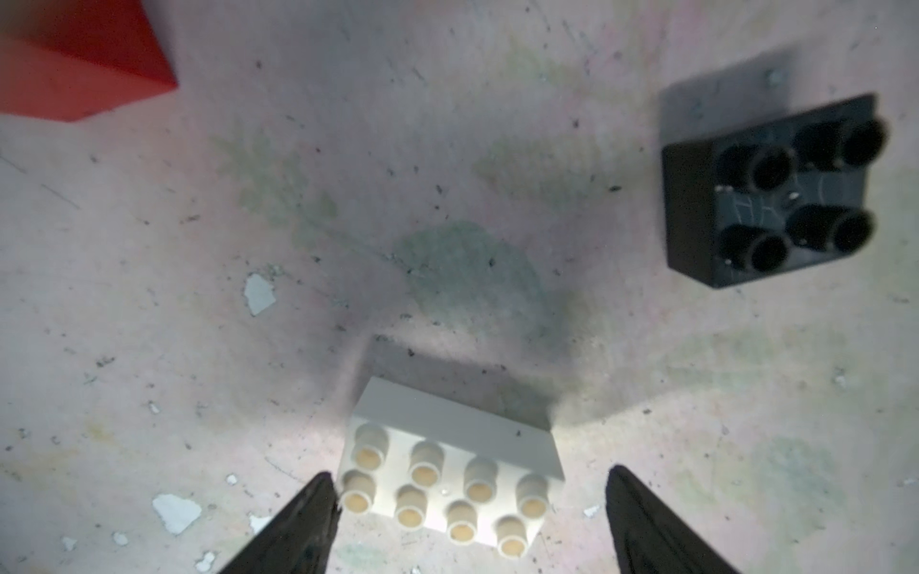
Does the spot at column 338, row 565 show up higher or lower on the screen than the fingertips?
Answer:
lower
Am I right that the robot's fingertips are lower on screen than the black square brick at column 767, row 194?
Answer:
yes
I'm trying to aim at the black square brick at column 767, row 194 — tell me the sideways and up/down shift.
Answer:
0.063 metres right, 0.075 metres up
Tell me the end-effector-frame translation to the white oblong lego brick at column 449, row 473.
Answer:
0.005 metres left, 0.005 metres up, 0.002 metres back
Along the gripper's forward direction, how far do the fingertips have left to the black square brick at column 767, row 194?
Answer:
0.007 metres
